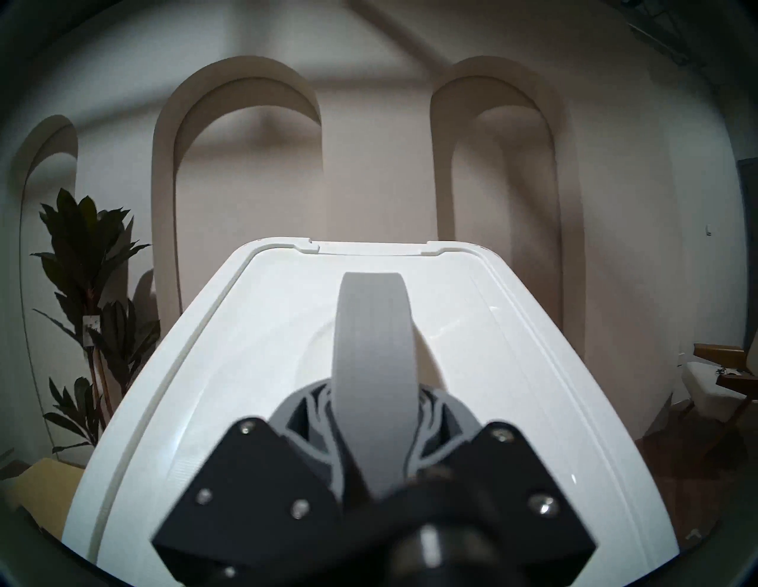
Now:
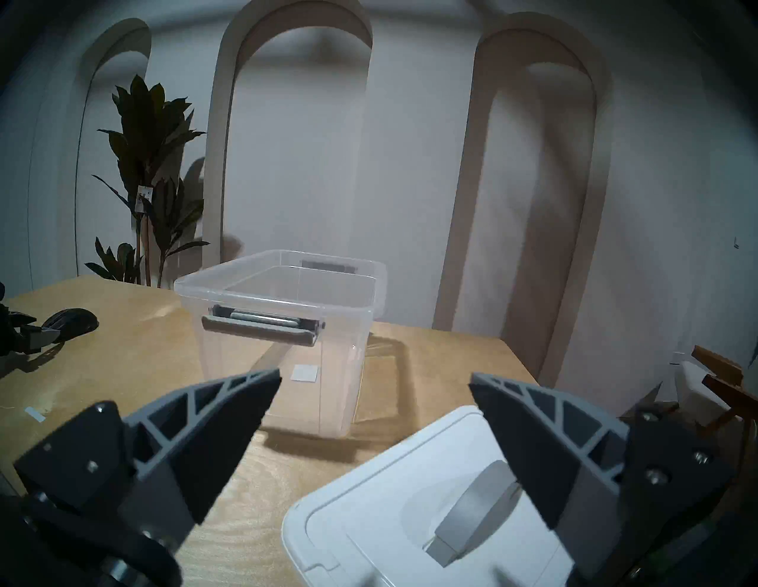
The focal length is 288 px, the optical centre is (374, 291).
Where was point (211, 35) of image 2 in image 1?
[141, 129]
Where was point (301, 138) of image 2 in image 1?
[260, 230]
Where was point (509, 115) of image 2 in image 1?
[471, 169]
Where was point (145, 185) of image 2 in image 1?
[90, 313]
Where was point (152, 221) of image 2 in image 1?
[104, 353]
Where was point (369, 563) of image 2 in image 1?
out of view
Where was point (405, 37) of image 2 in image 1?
[355, 107]
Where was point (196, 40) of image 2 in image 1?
[125, 136]
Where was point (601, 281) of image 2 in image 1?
[599, 316]
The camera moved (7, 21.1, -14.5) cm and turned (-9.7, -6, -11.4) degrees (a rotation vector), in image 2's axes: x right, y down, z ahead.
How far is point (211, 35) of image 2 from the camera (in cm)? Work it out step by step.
Match in image 1: (141, 129)
Lens distortion: too large to triangulate
Estimated depth ≈ 123.7 cm
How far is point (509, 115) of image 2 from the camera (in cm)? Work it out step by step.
Match in image 1: (471, 169)
Lens distortion: too large to triangulate
Estimated depth ≈ 147.7 cm
